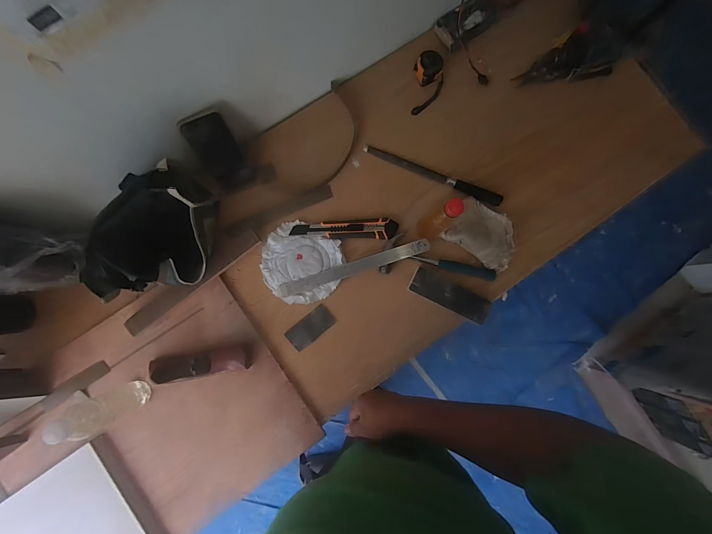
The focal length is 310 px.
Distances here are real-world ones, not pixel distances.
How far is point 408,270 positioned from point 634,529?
470mm

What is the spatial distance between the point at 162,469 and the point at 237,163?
0.64 m

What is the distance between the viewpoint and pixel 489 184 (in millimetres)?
712

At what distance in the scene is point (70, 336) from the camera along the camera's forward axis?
2.255 feet

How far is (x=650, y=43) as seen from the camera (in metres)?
1.31

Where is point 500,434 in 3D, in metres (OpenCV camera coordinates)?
(0.191, 0.220, 0.404)

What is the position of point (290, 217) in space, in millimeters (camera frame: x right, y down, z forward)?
(-143, -108, 673)

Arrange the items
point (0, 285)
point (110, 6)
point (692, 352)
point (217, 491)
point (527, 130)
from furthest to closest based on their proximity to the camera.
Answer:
point (692, 352), point (527, 130), point (217, 491), point (0, 285), point (110, 6)

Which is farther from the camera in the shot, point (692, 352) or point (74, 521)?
point (692, 352)

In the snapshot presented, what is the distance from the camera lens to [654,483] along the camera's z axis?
275 mm

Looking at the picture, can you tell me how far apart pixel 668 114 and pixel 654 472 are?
0.79 metres

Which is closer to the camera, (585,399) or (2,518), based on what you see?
(2,518)

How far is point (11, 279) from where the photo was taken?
0.48 metres

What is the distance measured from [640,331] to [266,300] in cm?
149.4

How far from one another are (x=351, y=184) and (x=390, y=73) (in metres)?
0.29

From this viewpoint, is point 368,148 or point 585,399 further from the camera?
point 585,399

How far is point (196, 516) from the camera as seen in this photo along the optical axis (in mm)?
607

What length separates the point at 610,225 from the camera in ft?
4.38

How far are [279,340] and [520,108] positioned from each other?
0.76m

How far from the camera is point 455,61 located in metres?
0.70

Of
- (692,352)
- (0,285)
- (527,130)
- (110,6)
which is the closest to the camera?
(110,6)

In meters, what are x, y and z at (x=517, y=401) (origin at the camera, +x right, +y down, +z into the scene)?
(0.659, 0.549, 1.250)

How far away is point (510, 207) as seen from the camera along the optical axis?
719mm
